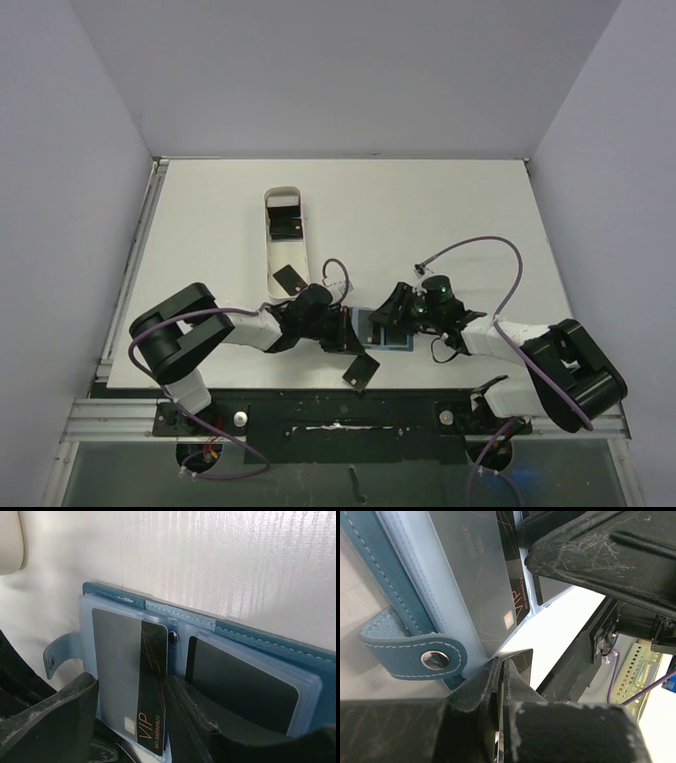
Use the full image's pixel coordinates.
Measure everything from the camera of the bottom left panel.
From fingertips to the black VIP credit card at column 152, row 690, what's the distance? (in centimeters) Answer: 1.4 cm, roughly.
